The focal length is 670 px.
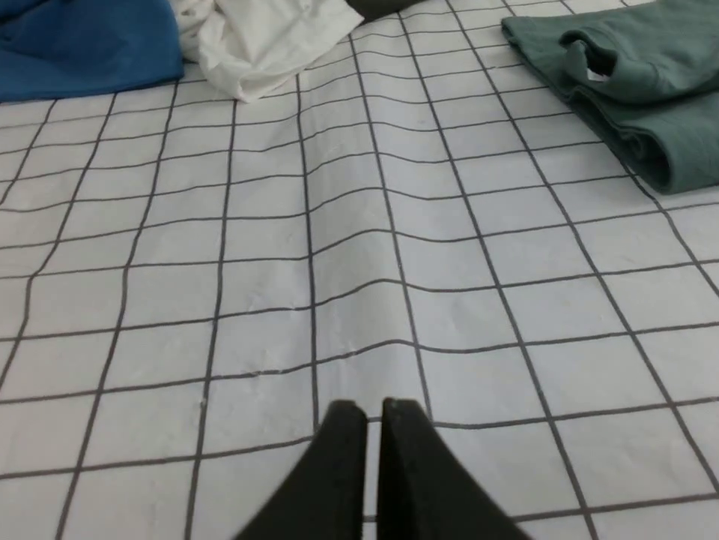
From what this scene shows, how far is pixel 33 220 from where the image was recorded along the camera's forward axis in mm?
406

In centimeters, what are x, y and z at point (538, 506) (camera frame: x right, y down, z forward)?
(6.4, 8.5, 24.2)

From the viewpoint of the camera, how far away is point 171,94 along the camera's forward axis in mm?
527

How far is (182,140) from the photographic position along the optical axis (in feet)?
1.536

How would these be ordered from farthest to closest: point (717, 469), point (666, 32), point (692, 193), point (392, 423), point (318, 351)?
1. point (666, 32)
2. point (692, 193)
3. point (318, 351)
4. point (717, 469)
5. point (392, 423)

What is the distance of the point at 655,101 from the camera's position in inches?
15.84

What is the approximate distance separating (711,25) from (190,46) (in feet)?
1.266

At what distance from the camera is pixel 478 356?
29.8 cm

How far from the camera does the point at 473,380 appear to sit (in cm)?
28.7

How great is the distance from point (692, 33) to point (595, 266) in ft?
0.741

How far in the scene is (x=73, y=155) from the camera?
1.521 feet

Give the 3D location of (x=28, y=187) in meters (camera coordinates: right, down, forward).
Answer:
(-0.212, -0.053, 0.435)

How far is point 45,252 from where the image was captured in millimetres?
381

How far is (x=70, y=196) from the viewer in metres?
0.424

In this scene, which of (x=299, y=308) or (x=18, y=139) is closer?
(x=299, y=308)

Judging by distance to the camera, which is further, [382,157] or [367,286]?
[382,157]

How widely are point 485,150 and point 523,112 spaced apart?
0.054 meters

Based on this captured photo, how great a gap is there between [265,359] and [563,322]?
0.449ft

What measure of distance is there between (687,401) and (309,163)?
0.838ft

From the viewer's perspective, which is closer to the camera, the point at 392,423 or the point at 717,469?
the point at 392,423

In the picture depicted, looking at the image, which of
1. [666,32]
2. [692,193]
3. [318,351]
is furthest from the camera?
[666,32]

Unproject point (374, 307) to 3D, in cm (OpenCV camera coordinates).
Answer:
(0.7, 1.8, 31.5)

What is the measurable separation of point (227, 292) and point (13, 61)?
0.382 m
